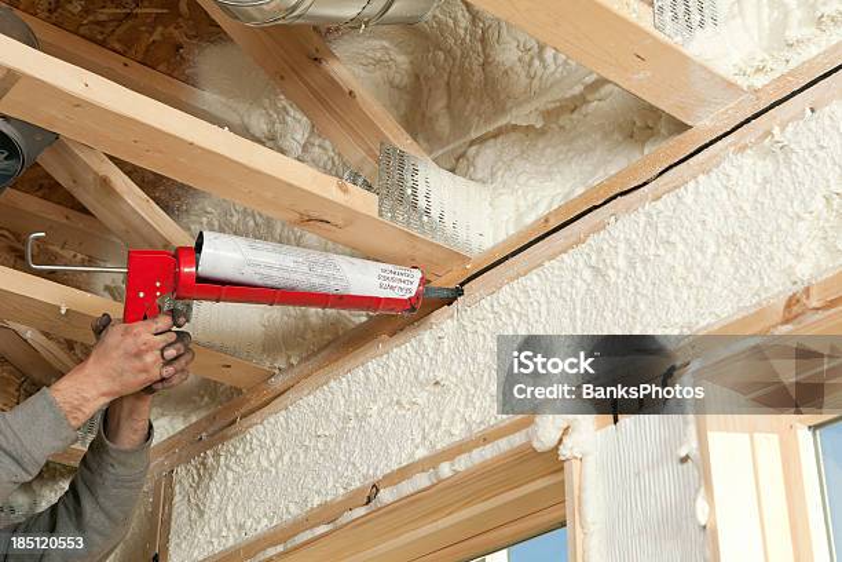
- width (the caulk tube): 0.05m
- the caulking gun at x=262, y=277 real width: 0.07m
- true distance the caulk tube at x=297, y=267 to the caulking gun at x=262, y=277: 0.05m
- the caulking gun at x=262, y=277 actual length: 0.51m
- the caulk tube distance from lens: 2.02m
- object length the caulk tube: 0.26m
